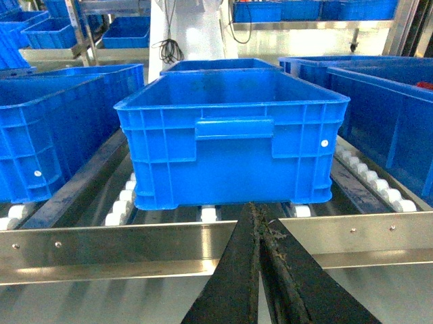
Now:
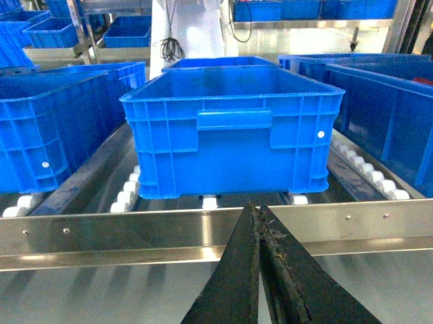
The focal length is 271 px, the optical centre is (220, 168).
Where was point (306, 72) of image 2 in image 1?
[307, 75]
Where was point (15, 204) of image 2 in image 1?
[6, 215]
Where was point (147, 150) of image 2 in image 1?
[143, 160]
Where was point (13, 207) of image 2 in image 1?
[3, 218]
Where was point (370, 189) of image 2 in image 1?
[375, 200]
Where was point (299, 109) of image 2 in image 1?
[302, 118]
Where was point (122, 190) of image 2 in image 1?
[118, 199]
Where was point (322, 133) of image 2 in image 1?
[326, 142]
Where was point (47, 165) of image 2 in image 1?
[39, 173]
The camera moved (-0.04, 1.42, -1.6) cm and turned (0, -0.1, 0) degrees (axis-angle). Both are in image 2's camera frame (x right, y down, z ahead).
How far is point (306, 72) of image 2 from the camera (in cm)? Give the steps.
In image 1: (307, 75)
Lens distortion: small
Without the rotation = (307, 75) rotated by (0, 0.1, 0) degrees = (308, 75)
Disparity in y = 75 - 72 = 3 px, too small to triangulate
Depth ≈ 79.9 cm
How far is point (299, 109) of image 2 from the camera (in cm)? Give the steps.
In image 1: (302, 118)
Lens distortion: small
Without the rotation = (302, 118) rotated by (0, 0.1, 0) degrees = (303, 118)
Disparity in y = 118 - 109 = 9 px, too small to triangulate
Depth ≈ 37.0 cm
